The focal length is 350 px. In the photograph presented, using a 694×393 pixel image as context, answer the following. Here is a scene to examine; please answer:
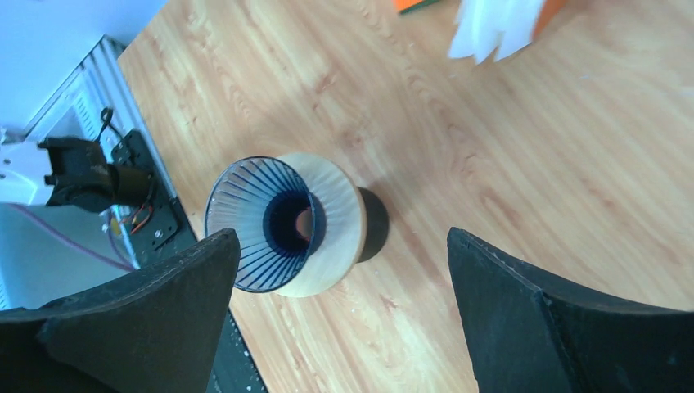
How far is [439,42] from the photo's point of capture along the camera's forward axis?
40.2 cm

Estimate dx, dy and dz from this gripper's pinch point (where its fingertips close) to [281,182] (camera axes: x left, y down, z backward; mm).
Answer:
(42, -27, -127)

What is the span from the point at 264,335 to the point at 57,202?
307 mm

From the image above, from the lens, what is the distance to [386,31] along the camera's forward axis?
16.85 inches

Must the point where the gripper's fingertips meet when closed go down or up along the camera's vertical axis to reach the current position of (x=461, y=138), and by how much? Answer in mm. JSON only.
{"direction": "up", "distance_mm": 79}

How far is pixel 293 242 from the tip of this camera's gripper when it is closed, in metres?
0.157

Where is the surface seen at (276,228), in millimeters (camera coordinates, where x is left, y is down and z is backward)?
(58, 30, -303)

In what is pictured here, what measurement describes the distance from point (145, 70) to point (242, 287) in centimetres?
51.9

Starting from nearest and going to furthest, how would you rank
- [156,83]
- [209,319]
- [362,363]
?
[209,319], [362,363], [156,83]

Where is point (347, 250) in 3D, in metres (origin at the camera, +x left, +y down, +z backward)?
(-0.003, 0.043, -0.271)

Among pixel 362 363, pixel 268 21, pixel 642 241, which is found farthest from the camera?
pixel 268 21

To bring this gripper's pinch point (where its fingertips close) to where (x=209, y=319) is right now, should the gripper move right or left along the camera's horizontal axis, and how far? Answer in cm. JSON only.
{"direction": "left", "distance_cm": 3.9}

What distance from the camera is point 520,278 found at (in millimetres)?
89

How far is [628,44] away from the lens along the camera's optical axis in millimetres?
331

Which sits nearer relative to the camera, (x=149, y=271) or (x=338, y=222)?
(x=149, y=271)

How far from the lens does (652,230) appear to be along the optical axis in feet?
1.027

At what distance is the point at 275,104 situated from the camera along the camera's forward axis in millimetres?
483

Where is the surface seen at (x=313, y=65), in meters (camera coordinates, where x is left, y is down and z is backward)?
(0.040, -0.170, -0.465)

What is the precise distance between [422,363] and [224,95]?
445 millimetres

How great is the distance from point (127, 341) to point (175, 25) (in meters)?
0.631

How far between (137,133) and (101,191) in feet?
0.524

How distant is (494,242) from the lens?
36.3 centimetres

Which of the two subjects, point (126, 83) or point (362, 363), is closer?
point (362, 363)

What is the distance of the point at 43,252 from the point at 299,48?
0.621 meters

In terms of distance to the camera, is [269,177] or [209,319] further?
[269,177]

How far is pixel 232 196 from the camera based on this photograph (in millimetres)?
271

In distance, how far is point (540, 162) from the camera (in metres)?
0.352
